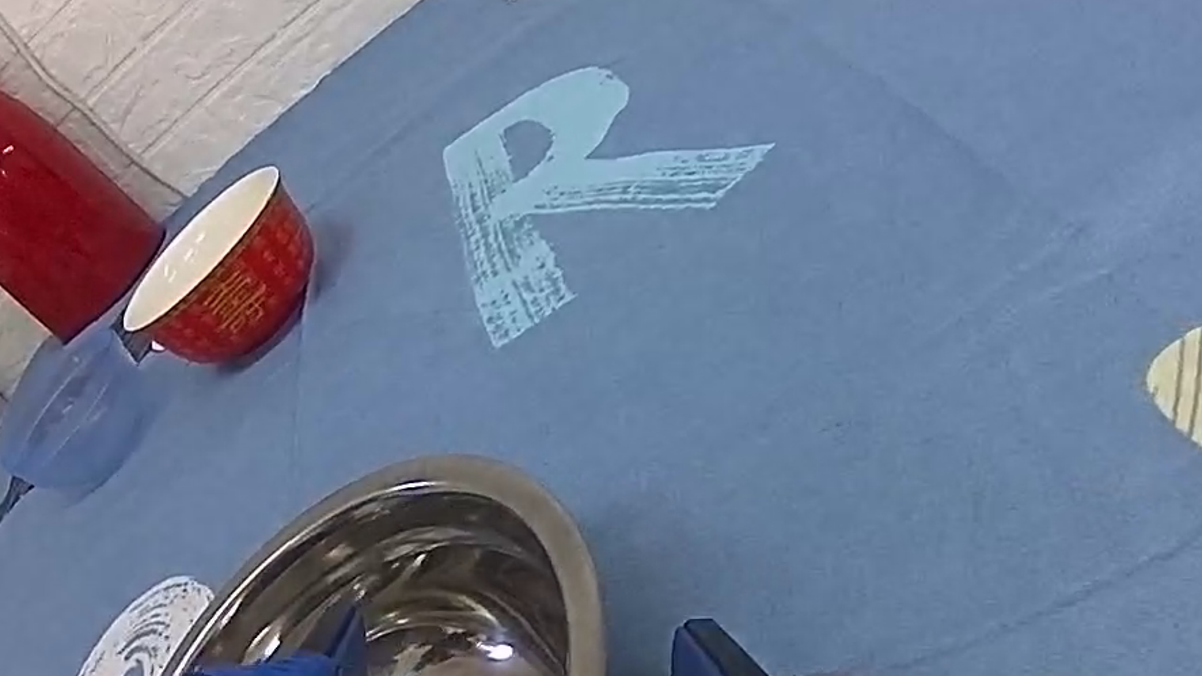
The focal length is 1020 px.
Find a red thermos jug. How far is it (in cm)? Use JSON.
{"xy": [4, 190], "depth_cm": 75.6}
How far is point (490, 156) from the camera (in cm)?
47.0
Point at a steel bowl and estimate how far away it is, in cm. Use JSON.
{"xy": [473, 577], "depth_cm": 23.3}
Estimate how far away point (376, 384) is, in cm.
38.8
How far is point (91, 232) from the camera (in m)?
0.794
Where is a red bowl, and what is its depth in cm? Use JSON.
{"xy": [224, 289], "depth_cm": 45.0}
